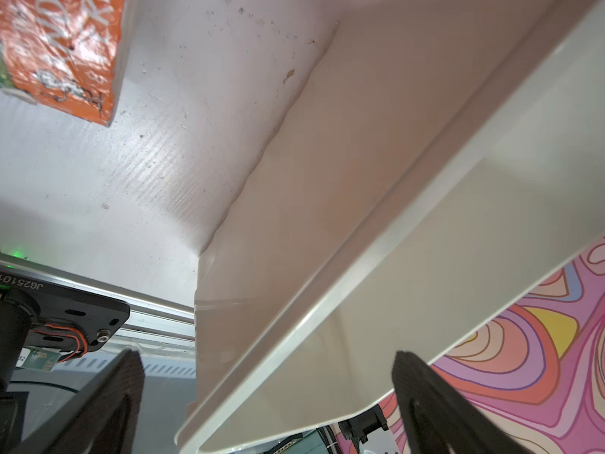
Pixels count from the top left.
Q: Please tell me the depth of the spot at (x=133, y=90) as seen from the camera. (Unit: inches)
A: The camera is 6 in from the spot at (x=133, y=90).
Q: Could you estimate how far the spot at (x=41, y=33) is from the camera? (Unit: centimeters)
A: Estimated at 9 cm.
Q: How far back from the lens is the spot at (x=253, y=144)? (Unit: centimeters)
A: 20 cm or so.
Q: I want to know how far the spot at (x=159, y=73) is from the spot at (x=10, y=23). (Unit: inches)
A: They're about 3 in apart.
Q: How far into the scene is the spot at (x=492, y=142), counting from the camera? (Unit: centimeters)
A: Around 8 cm.
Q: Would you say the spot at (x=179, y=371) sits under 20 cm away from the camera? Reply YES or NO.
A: NO
